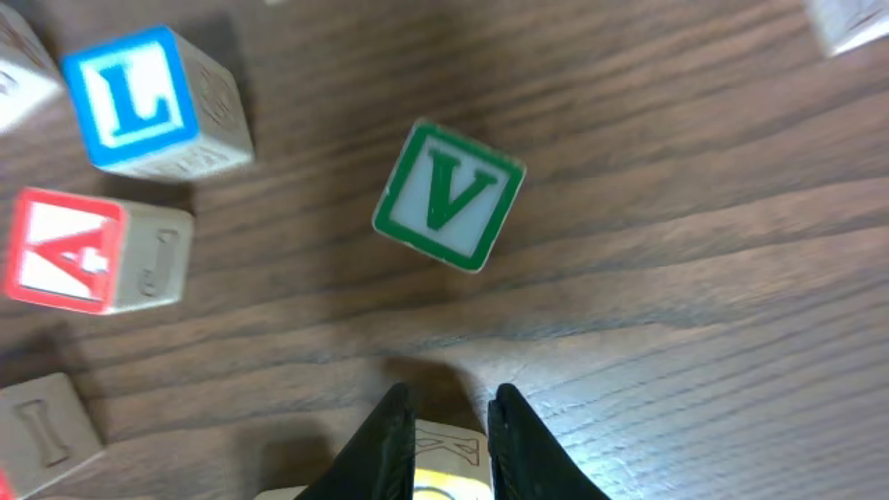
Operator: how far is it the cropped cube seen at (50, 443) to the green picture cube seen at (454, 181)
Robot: About 14.1 cm apart.
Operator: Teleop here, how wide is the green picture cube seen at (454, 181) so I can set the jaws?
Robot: Looks like 3.0 cm.
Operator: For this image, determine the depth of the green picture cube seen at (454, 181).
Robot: That's 11.1 cm.
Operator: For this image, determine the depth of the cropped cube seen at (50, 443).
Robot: The depth is 13.1 cm.
